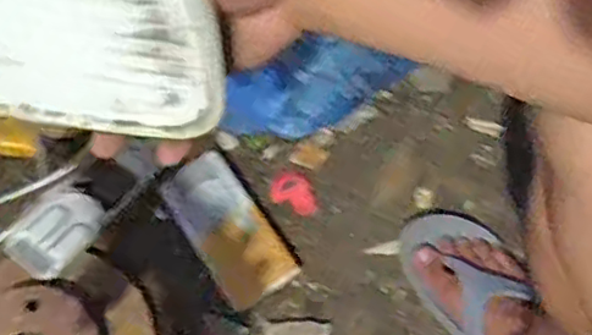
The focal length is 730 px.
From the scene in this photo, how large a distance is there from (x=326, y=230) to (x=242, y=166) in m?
0.123

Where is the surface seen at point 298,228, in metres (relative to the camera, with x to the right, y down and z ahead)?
(0.003, 0.069, 0.844)

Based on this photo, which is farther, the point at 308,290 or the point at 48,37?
the point at 308,290

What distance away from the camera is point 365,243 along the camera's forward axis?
2.756 feet

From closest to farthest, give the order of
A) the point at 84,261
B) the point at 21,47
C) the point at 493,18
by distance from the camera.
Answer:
the point at 493,18
the point at 21,47
the point at 84,261

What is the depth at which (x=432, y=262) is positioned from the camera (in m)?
0.780

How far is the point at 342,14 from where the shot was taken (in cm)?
34.5

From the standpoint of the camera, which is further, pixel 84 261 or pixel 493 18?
pixel 84 261

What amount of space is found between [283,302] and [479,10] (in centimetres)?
54.5

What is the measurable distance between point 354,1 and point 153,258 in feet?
1.804

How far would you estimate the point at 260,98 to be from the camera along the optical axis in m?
0.714

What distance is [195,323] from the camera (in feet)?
2.663

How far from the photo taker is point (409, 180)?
85.7cm

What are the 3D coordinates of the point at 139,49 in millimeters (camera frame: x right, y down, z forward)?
(-72, -54, 338)

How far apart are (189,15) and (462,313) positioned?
0.533 metres

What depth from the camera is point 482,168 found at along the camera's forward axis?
2.787 ft

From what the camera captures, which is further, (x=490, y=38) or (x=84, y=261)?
(x=84, y=261)

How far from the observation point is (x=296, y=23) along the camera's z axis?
353mm

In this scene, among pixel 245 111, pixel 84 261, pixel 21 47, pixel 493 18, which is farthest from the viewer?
pixel 84 261

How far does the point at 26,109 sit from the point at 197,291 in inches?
18.17

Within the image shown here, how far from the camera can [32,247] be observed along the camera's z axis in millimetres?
828

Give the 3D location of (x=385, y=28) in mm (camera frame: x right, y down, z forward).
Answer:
(42, -66, 346)

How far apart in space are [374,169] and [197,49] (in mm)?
551
